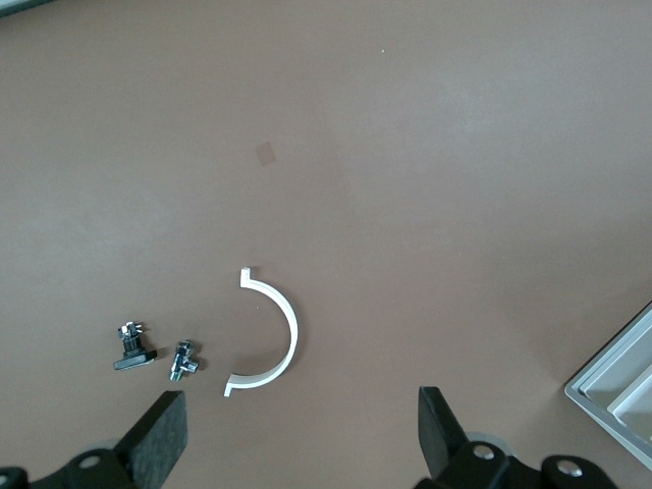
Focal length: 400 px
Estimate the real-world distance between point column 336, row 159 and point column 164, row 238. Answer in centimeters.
27.7
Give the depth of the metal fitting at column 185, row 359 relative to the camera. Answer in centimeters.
58.4
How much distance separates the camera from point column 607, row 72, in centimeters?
53.6
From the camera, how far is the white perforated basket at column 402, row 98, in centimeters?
Not in frame.
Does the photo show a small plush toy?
No.
